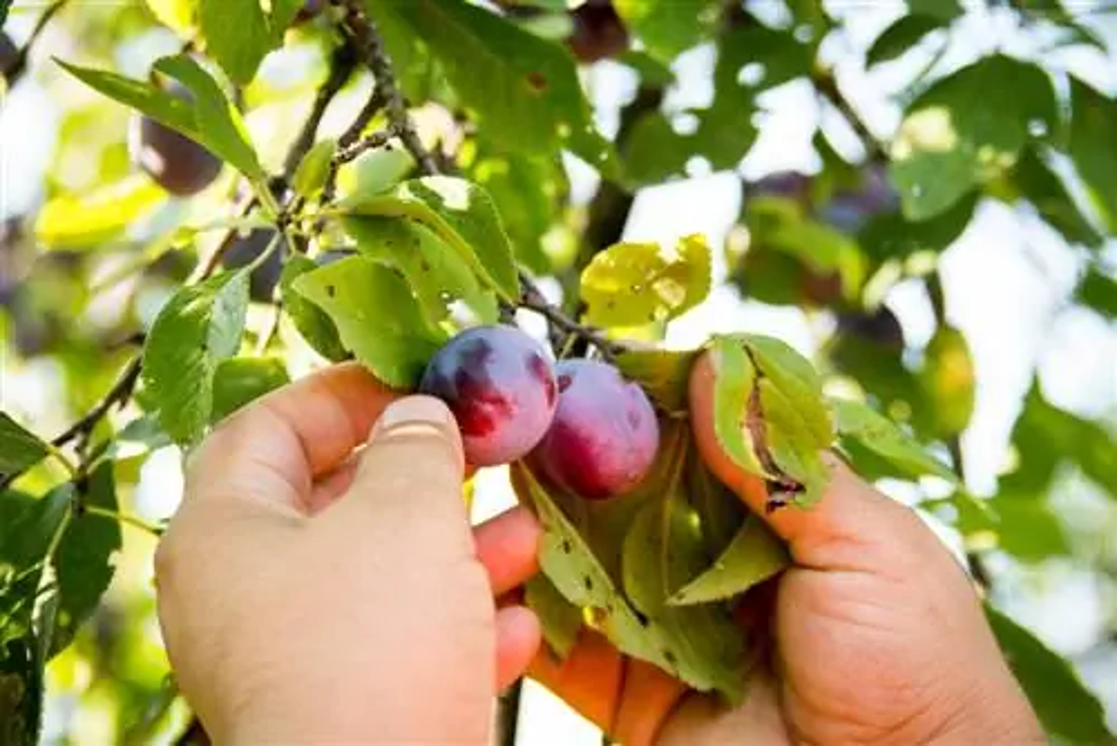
breadth of the plum seen at <494, 391>: 3.2 cm.
range to the plum seen at <494, 391>: 64.0 cm.
the leaf seen at <179, 112> distance from the plum seen at <494, 391>: 11.8 cm.
